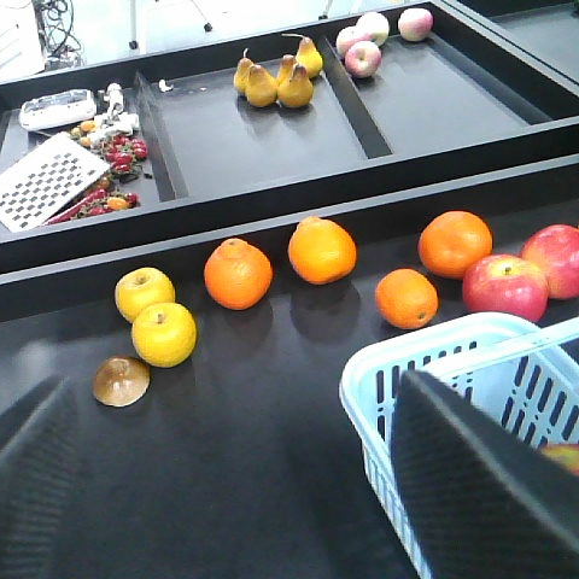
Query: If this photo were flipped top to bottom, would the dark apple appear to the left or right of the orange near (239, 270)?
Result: Right
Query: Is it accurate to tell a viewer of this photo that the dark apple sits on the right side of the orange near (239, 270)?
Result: Yes
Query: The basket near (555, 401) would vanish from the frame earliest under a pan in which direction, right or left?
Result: Left
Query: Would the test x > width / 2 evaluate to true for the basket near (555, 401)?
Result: Yes
